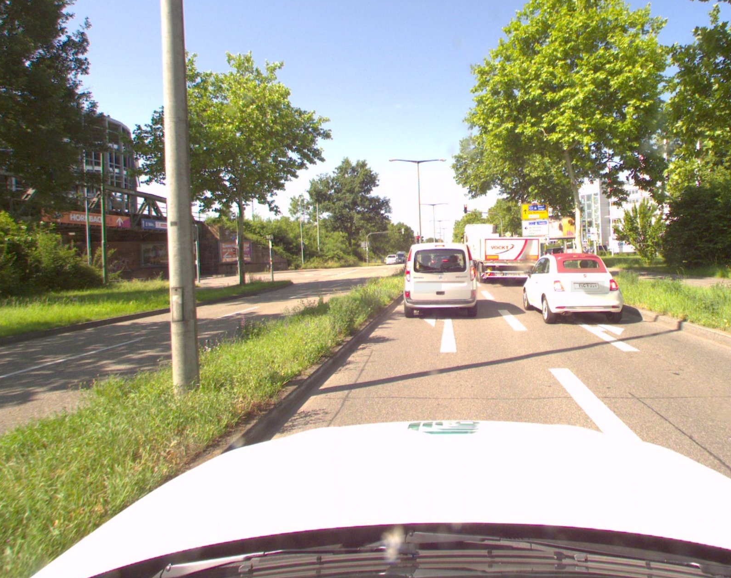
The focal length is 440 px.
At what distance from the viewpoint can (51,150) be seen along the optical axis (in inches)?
793

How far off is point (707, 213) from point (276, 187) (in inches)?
970

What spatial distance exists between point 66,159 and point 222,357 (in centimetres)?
1883

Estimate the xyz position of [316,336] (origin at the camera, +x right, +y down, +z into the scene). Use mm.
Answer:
(-618, 635, 6459)

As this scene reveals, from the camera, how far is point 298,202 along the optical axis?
245ft

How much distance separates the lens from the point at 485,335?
317 inches

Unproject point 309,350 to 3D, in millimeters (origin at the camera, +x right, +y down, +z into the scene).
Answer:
(-660, 759, 6007)

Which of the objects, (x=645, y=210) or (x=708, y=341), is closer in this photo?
(x=708, y=341)

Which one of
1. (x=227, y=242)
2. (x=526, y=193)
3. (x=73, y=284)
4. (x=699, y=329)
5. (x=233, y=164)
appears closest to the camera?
(x=699, y=329)

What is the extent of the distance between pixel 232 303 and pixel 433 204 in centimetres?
6117

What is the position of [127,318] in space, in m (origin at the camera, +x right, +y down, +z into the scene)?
(-6.88, 0.80, 14.72)

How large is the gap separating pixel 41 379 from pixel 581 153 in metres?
21.2

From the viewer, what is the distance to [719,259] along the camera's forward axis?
20.0 metres

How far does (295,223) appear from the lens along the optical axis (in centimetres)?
7617

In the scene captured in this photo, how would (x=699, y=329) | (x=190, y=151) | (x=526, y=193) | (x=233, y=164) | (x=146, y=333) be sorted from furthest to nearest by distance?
(x=526, y=193) > (x=233, y=164) > (x=146, y=333) > (x=699, y=329) > (x=190, y=151)

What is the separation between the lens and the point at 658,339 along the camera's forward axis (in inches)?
272

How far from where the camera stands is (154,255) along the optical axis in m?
56.0

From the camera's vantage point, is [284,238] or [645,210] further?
[284,238]

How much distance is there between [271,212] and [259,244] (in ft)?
102

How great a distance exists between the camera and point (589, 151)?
17.4 m

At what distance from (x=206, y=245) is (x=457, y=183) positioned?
36.2 meters

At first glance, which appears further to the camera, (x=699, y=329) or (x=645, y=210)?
(x=645, y=210)

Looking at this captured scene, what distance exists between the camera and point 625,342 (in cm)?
673
